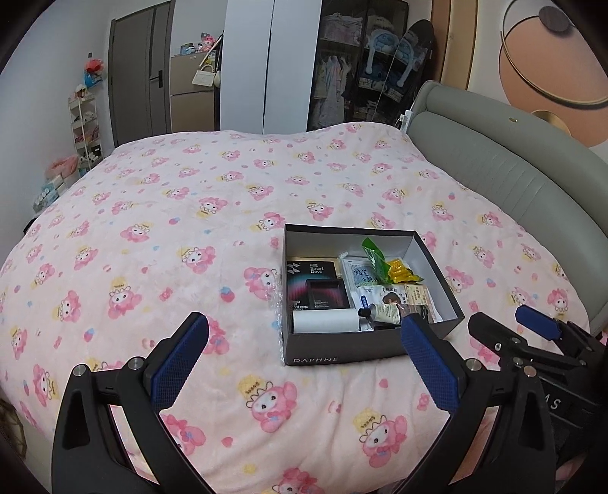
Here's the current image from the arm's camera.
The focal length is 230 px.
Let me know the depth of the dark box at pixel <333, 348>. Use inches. 12.5 inches.
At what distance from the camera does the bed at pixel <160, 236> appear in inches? 20.5 inches.
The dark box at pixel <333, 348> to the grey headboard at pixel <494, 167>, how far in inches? 38.6 inches.
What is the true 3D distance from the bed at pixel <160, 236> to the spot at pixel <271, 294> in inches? 13.3 inches.
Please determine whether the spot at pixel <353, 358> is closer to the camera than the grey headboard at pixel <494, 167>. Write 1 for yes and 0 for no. 1
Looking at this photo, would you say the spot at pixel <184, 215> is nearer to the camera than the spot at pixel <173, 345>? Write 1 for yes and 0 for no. 0
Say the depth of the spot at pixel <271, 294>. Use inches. 17.5 inches.
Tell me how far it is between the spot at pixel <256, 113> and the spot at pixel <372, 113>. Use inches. 42.7 inches.
